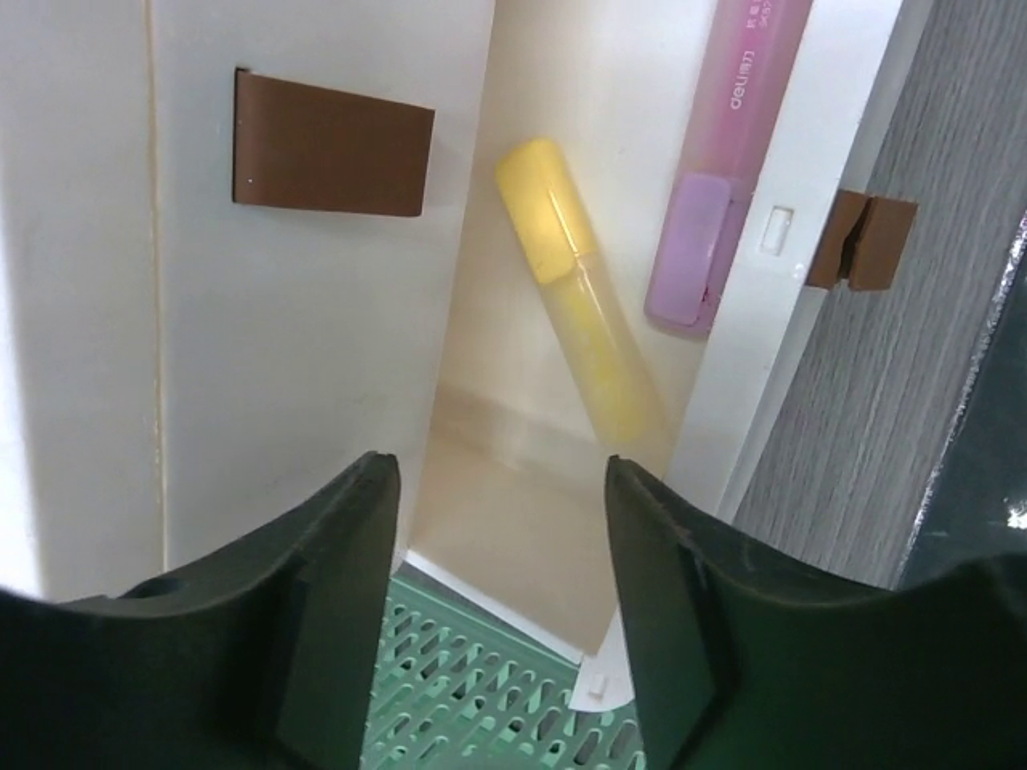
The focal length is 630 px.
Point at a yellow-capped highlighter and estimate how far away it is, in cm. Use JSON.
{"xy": [536, 188], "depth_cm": 19.9}
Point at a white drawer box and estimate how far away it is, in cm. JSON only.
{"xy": [212, 352], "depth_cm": 10.8}
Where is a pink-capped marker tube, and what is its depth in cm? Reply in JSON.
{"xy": [758, 32], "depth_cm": 15.8}
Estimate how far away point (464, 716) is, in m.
0.32
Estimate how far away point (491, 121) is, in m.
0.21
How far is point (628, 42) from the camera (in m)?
0.19
